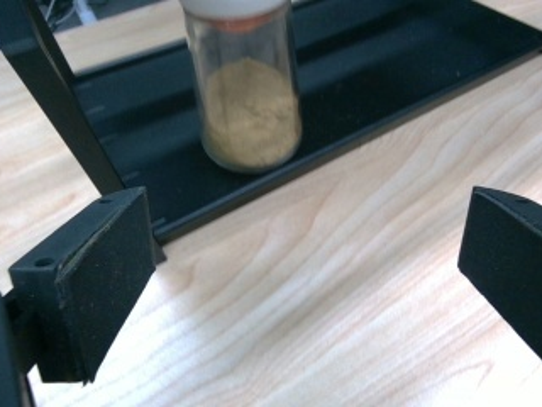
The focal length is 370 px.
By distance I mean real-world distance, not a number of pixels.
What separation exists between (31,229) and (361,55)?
27.1 cm

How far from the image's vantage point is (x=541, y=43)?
29.9 centimetres

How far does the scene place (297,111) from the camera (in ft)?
0.711

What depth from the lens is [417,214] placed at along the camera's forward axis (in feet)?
0.691

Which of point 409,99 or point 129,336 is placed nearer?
point 129,336

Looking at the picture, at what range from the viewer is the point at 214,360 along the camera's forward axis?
0.168m

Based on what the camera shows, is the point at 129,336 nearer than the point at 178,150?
Yes

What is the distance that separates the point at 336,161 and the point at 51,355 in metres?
0.199

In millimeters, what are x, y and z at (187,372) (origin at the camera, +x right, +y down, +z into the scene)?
(-38, 76, 166)

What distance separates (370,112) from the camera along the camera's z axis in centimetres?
25.5

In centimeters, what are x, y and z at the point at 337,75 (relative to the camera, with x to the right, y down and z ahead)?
(5.2, -10.0, 28.6)

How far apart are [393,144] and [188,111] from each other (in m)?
0.146

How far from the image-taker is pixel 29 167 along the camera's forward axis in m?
0.253

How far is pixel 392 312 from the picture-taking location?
0.582 ft

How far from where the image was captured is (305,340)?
6.73 inches

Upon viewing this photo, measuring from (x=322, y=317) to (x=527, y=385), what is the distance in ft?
0.299

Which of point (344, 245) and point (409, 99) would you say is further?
point (409, 99)
